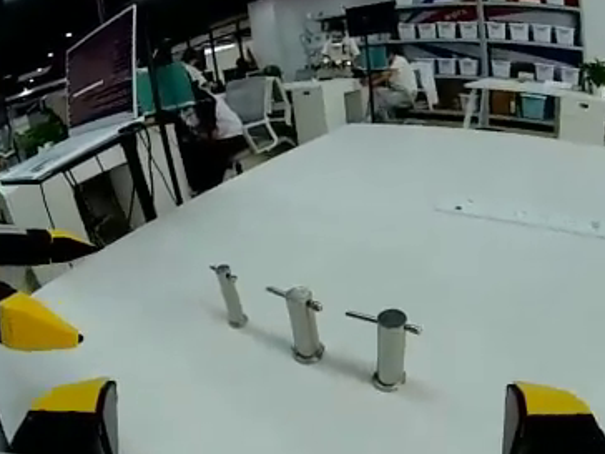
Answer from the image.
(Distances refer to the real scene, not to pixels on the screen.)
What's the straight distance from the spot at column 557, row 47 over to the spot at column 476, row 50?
About 1.224 m.
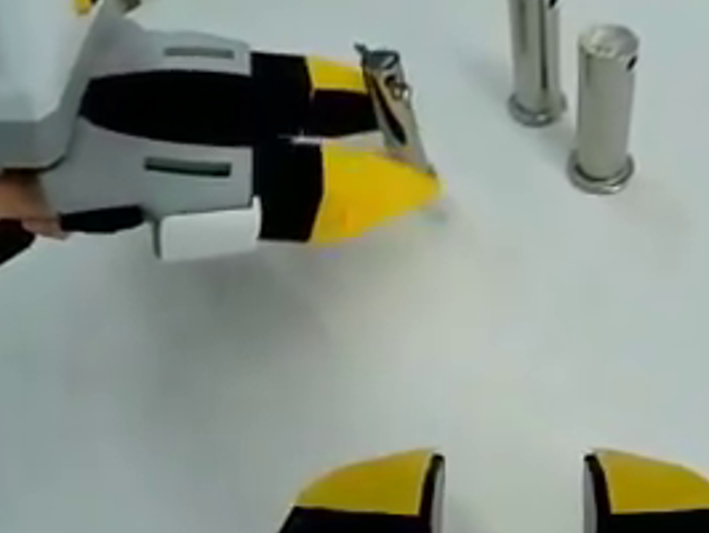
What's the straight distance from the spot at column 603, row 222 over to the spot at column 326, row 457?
About 0.128 m.
